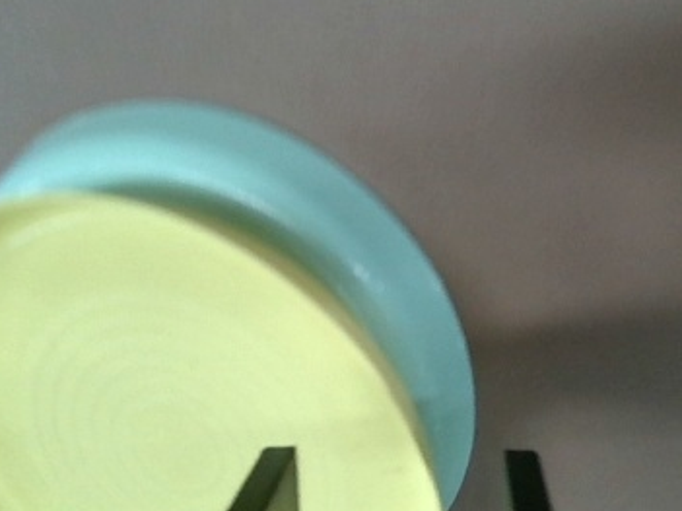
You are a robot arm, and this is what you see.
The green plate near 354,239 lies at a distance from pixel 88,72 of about 9.4cm.
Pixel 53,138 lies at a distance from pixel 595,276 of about 16.9cm.
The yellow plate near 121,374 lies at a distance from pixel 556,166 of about 14.7cm.
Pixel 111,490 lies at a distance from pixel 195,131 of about 12.6cm.
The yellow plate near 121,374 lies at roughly 24.5cm from the camera.
